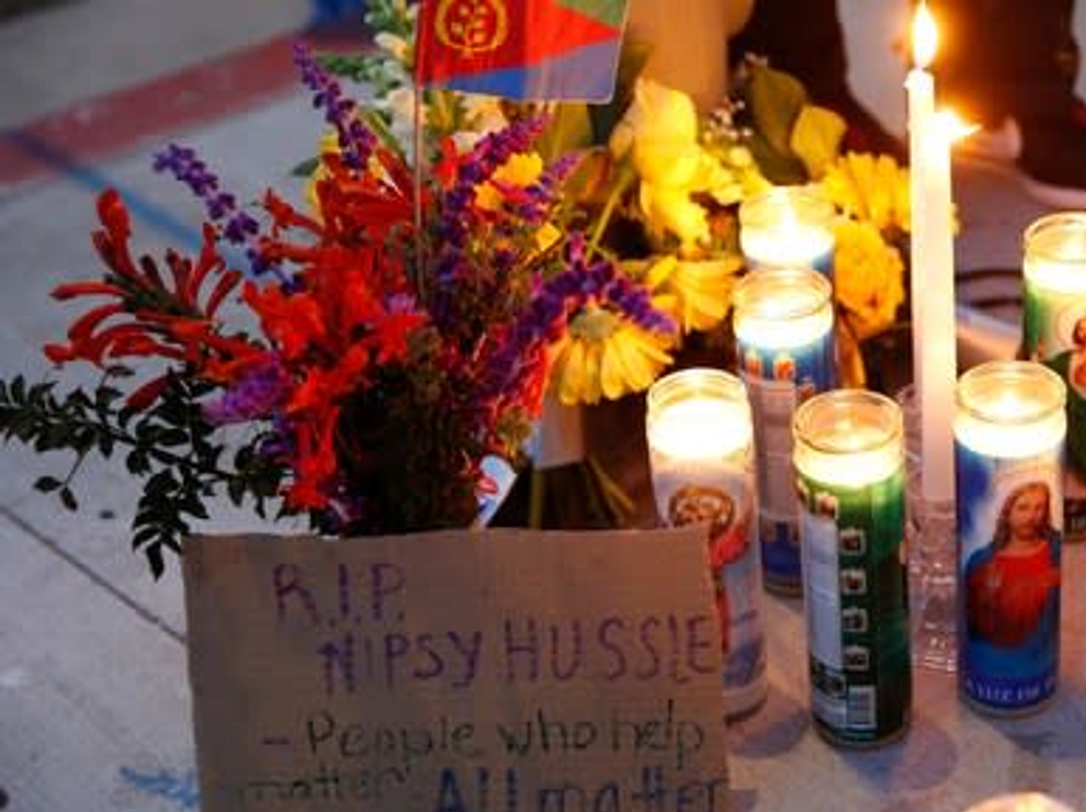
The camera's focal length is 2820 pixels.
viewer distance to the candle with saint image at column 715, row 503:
1.47 meters
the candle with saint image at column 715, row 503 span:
0.18 meters
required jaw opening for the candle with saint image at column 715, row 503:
0.05 meters
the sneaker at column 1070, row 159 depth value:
2.12 meters
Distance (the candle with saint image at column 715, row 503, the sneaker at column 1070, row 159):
0.75 meters
